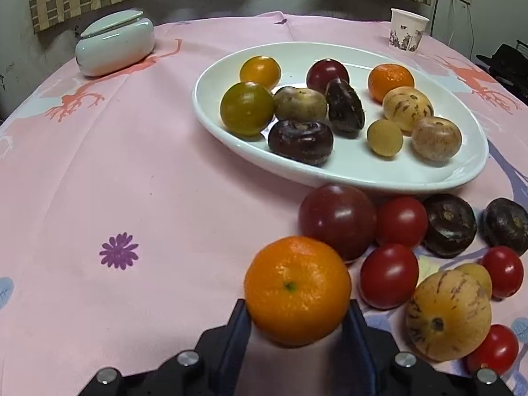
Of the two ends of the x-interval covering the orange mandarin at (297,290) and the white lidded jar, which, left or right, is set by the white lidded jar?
left
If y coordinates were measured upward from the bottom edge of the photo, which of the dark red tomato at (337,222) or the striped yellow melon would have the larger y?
the dark red tomato
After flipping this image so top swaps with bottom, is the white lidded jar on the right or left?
left
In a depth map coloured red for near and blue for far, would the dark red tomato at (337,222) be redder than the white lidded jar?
yes
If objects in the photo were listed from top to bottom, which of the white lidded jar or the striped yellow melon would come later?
the striped yellow melon
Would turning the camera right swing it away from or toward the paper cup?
toward
